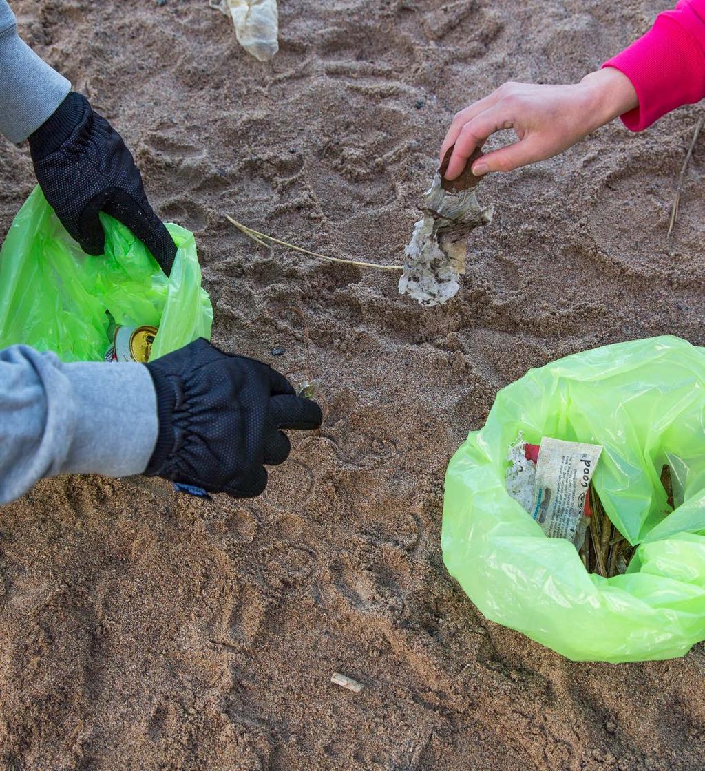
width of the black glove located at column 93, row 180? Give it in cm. 10.3
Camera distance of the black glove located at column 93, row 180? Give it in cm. 114.3
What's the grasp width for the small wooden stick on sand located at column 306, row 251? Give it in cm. 0.5
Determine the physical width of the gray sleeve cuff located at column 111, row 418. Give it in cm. 9.9
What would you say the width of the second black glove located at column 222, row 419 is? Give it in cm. 12.7
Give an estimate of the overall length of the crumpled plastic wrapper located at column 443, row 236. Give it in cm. 18.5
